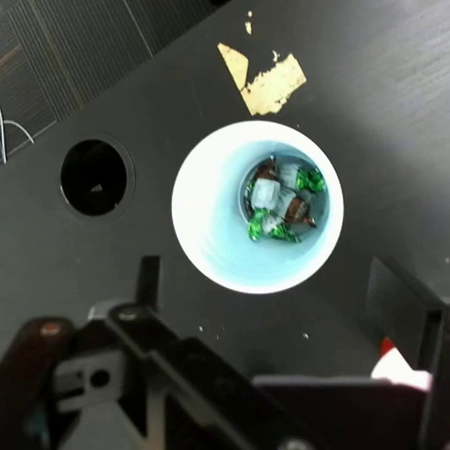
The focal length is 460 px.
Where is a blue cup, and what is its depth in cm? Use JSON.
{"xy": [263, 266], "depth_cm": 29.6}
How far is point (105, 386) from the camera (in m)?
0.117
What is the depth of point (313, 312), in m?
0.366
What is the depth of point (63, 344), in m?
0.107
